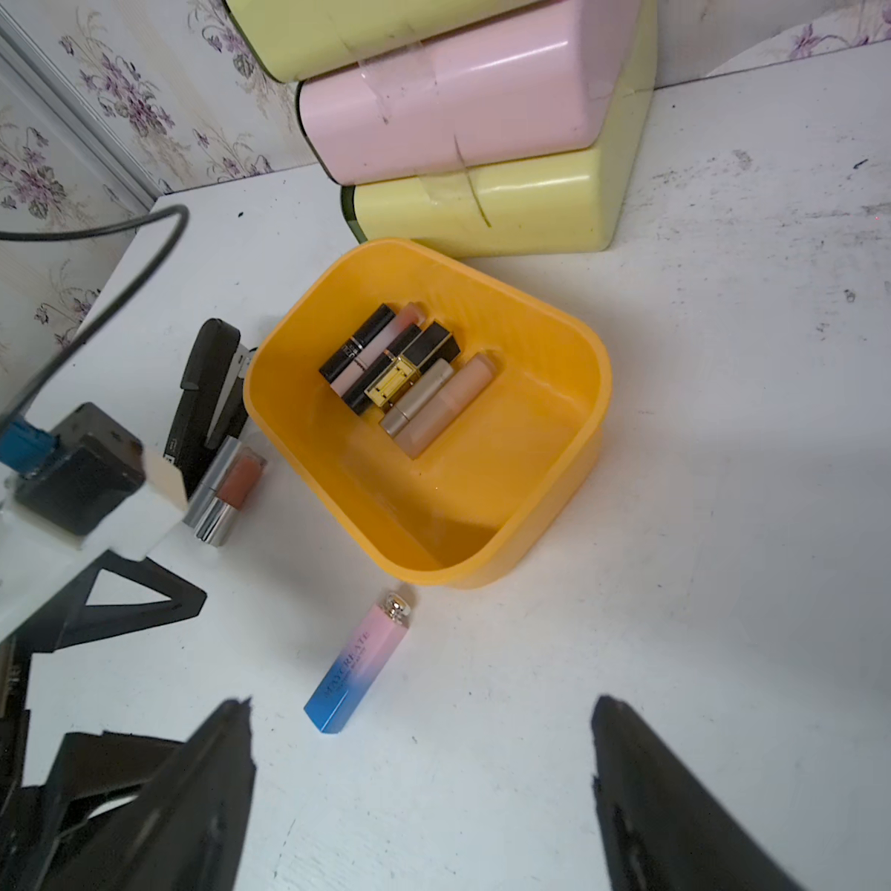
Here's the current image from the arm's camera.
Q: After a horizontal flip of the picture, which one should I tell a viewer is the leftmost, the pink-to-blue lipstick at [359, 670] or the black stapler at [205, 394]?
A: the pink-to-blue lipstick
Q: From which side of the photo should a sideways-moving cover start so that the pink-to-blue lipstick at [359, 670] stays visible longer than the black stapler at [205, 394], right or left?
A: left
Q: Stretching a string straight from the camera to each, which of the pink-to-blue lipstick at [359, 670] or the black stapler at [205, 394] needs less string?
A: the pink-to-blue lipstick
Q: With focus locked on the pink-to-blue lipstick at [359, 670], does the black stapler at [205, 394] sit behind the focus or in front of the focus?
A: behind the focus
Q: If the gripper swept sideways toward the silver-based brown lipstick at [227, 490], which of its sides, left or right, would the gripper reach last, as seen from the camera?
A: left
